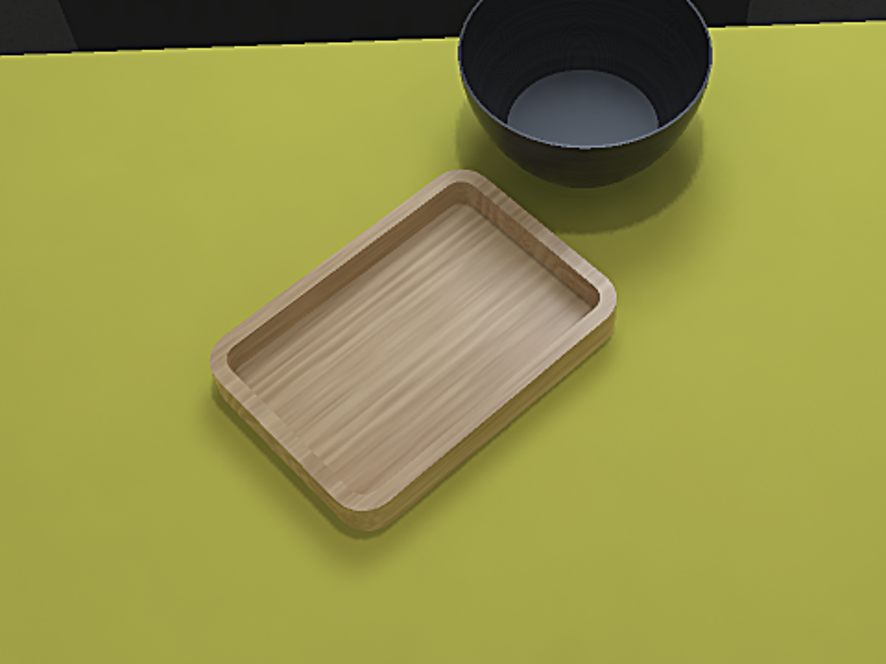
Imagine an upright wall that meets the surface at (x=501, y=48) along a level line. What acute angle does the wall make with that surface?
23 degrees.

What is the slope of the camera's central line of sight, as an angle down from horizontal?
58 degrees.

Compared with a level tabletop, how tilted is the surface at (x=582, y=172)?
72 degrees.

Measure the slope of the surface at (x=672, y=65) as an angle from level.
65 degrees.

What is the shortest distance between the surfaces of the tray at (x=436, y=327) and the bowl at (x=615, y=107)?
1.2 centimeters.

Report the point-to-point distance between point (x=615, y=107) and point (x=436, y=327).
13.5 centimeters.

